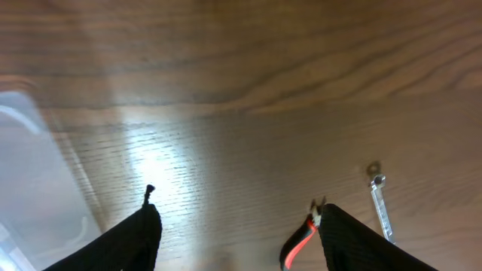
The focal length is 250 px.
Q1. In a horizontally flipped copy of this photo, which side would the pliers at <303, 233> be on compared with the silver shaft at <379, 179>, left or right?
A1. right

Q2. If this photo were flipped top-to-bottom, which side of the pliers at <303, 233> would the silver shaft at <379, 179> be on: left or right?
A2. right

